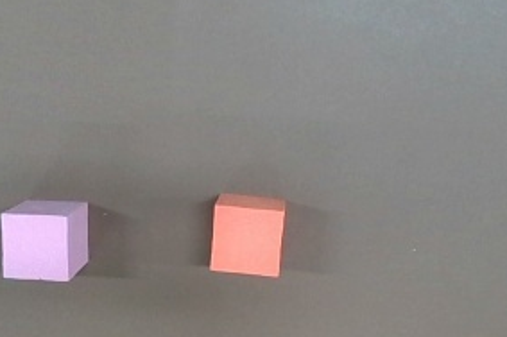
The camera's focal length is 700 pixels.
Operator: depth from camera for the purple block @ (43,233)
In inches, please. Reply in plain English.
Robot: Looks like 23.9 inches.
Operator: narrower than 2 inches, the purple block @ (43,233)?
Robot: No.
